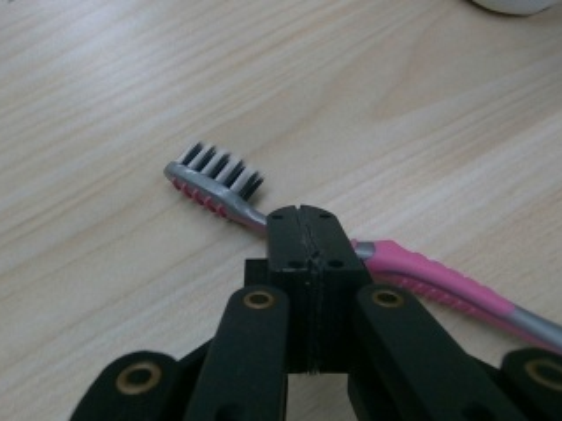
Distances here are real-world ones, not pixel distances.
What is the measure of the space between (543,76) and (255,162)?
0.364 ft

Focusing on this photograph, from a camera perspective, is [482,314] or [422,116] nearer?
[482,314]

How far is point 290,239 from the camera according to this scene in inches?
3.39

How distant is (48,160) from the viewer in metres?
0.139

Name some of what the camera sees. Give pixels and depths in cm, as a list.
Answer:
- toothbrush [424, 271]: 9.0 cm

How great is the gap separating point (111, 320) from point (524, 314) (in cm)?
10.9

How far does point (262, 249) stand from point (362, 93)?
71 millimetres

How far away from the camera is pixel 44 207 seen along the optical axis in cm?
13.1

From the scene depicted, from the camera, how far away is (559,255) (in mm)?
115

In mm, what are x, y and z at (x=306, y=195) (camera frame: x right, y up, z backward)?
(8, 5, -127)

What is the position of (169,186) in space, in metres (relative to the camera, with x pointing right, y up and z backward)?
(-0.039, 0.008, -0.131)

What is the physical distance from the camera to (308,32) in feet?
0.520

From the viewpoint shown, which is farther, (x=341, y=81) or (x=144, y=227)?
(x=341, y=81)

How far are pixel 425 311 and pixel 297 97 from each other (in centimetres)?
10.0

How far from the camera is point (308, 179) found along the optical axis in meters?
0.129

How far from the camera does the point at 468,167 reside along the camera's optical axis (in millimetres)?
128

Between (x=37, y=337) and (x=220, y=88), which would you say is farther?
(x=220, y=88)

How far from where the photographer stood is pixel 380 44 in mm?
154
